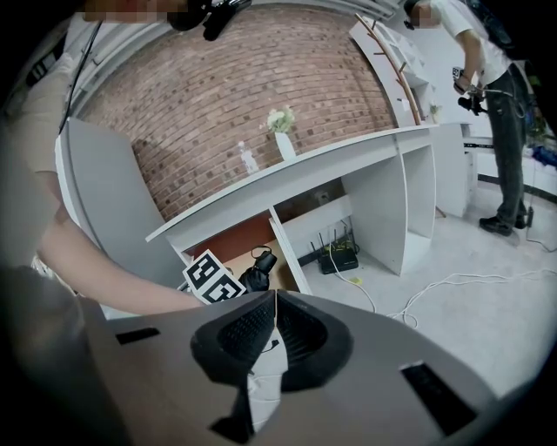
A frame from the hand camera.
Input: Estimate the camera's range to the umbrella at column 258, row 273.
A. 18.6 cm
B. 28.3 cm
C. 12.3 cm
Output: B
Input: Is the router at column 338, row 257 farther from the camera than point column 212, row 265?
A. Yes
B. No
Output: A
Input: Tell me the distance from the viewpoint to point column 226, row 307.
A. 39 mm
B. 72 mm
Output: B
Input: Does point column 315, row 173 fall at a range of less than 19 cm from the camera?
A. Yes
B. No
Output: B
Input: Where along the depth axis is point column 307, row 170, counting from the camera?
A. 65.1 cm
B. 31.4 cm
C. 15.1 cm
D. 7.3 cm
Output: B
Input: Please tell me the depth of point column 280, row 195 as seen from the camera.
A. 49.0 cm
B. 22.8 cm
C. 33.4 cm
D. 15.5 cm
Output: C
